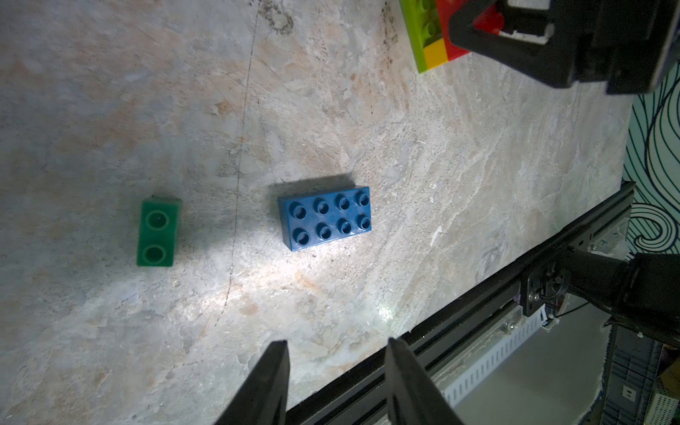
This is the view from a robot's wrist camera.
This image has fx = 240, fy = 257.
<question>If the blue brick seen at (326, 219) got shoved away from the yellow brick seen at (435, 55), would it move to the right from the camera's view?</question>
<answer>no</answer>
<question>If depth is the z coordinate along the optical axis, pointing away from the lens, is the depth of the dark green brick seen at (157, 233) lower than that of the yellow brick seen at (435, 55)?</question>
<answer>yes</answer>
<question>If a tool must reach the yellow brick seen at (435, 55) from the side not facing the blue brick seen at (326, 219), is that right or left, from the camera's view?</question>
<answer>right</answer>
<question>If a depth map placed the dark green brick seen at (157, 233) at the distance where the yellow brick seen at (435, 55) really is, would the mapped distance for the dark green brick seen at (157, 233) be too high or too low?</question>
<answer>too high</answer>
<question>If grasping right here misses the dark green brick seen at (157, 233), was the gripper too far to the right or left in the camera view?</question>
<answer>right</answer>
